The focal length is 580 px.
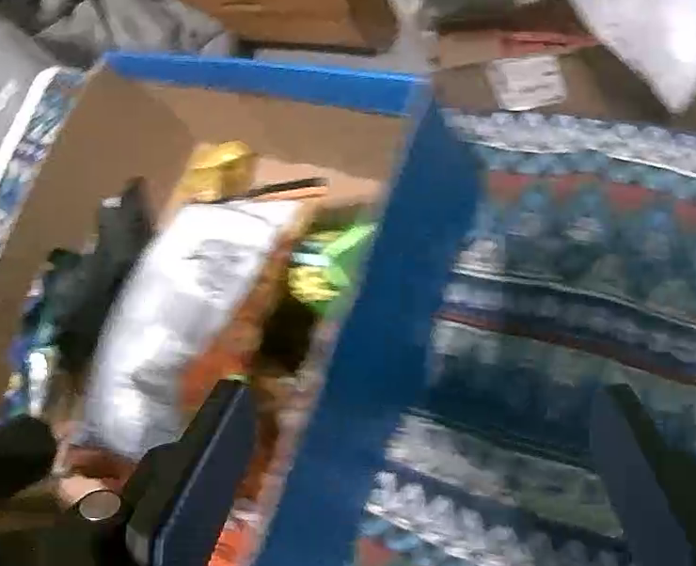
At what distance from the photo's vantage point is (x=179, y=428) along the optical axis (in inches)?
8.49

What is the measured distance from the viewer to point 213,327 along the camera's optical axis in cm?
23.2

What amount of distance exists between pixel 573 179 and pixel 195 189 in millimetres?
232

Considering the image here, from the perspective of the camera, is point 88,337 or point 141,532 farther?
point 88,337

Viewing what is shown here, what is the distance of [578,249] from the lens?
261mm

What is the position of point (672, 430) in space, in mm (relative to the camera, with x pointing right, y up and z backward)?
(145, -70, -230)

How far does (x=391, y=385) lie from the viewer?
0.258 meters

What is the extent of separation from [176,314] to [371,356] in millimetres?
80

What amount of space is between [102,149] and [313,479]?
9.91 inches

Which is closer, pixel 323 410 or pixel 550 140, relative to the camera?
pixel 323 410

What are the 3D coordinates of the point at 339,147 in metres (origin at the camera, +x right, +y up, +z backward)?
(-0.006, 0.073, -0.308)

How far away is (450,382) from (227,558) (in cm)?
13.7

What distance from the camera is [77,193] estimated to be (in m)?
0.336

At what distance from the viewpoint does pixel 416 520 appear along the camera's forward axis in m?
0.264

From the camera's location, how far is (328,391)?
19.9cm

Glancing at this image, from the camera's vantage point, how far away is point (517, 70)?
587 millimetres

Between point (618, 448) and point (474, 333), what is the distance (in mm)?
193

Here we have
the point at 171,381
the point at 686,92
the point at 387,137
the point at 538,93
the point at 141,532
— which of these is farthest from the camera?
the point at 538,93

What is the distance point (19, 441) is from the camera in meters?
0.133

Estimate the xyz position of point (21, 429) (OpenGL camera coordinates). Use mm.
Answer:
(-89, -40, -135)

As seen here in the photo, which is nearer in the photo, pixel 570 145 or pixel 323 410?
pixel 323 410

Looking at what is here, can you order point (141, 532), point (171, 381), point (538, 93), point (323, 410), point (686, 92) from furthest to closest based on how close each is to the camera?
point (538, 93), point (686, 92), point (171, 381), point (323, 410), point (141, 532)

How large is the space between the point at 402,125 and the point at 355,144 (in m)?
0.048
